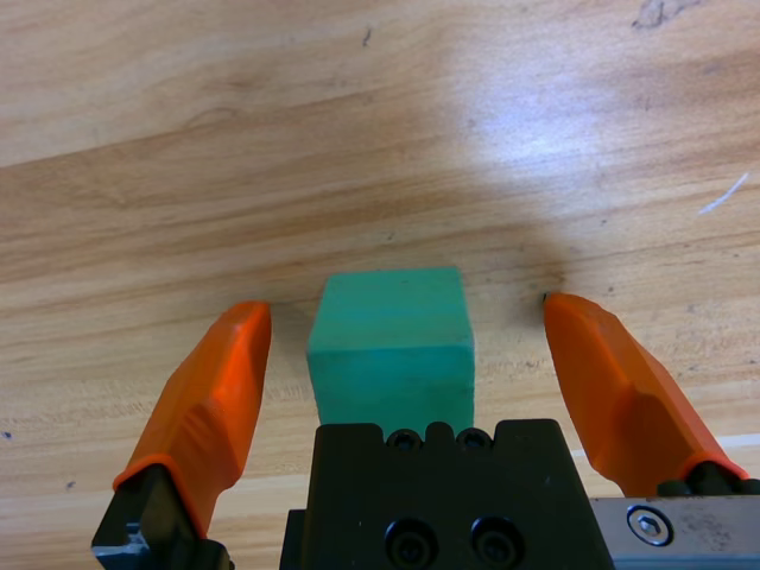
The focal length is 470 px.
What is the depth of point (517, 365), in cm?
16.0
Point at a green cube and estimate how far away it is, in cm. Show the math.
Position in the image: (392, 355)
Edges: (308, 358), (472, 350)
Apparent span = sqrt((472 - 308)^2 + (358 - 350)^2) = 164 px
Real span: about 3.9 cm
Distance = focal length * real span / apparent span = 470 * 3.9 / 164 = 11.2 cm
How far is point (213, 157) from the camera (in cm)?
13.1
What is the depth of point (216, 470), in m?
0.101
